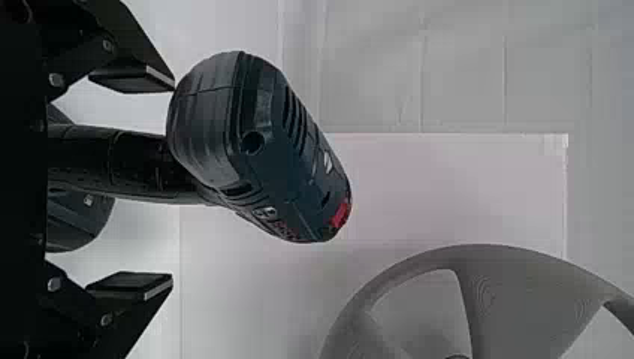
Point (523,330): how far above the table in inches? Roughly 3.8 inches.
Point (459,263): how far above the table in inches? Roughly 3.2 inches.
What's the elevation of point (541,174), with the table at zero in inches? Roughly 0.0 inches.
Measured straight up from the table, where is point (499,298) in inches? Roughly 3.7 inches.
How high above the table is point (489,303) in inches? Roughly 3.7 inches.
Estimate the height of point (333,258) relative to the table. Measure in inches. Roughly 0.0 inches.
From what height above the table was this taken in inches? Roughly 13.4 inches.
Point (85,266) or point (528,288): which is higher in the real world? Point (85,266).
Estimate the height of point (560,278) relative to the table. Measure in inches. Roughly 3.8 inches.
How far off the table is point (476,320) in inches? Roughly 3.6 inches.
